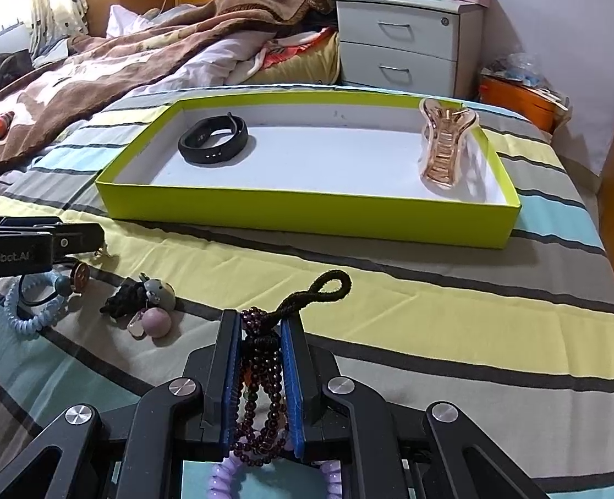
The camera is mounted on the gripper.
Query: Tell me how far into the scene the point at 181,223 sits, measured from the camera. [mm]
Result: about 215 mm
Query: Tell me how far into the scene the point at 289,120 sits, measured from the camera. [mm]
Result: about 300 mm
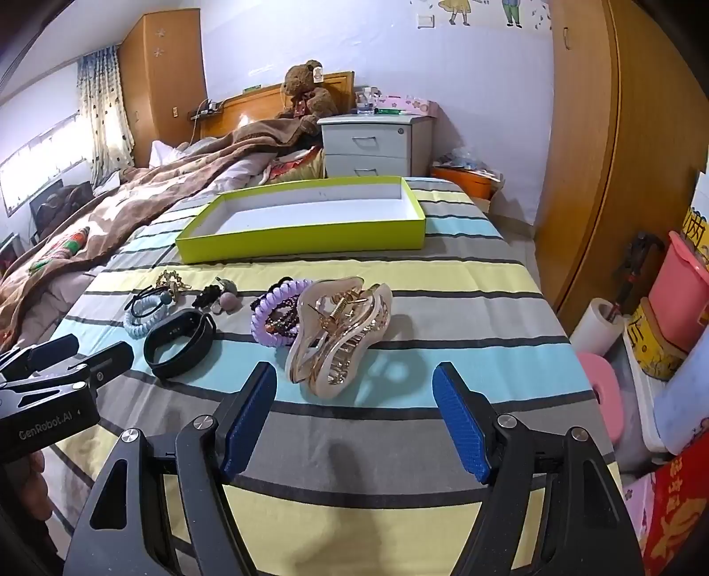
Query: Tell me how far into the scene the point at 541,391 sits, measured from the camera. [mm]
Result: about 139 mm
Query: Tell me how far into the scene the point at 494,340 sits, measured from the camera. [mm]
Result: about 176 mm
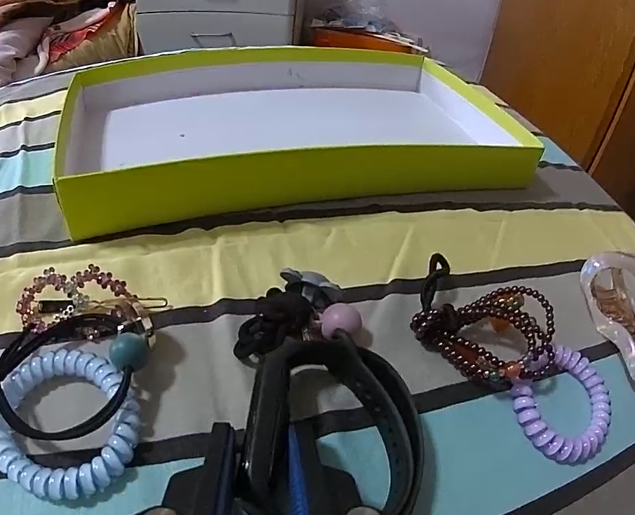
Query: Tell me how far into the scene the point at 287,385 sits, measured from the camera. [mm]
Result: about 122 mm
Query: Tell me how far into the scene the point at 386,179 sits, measured from the camera. [mm]
Result: about 221 mm
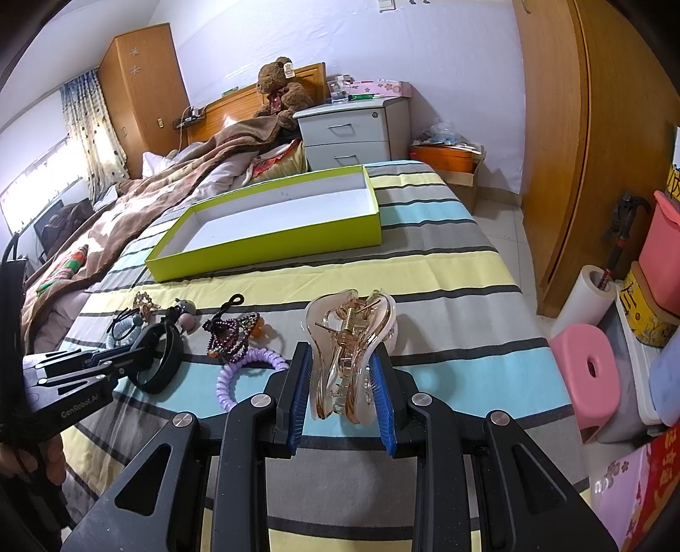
Query: Tell me how far into the scene the point at 256,297 sits, measured from the camera. [mm]
Result: about 220 mm
Query: Tell me how far into the scene the point at 259,351 sits, measured from the camera. [mm]
Result: about 168 mm
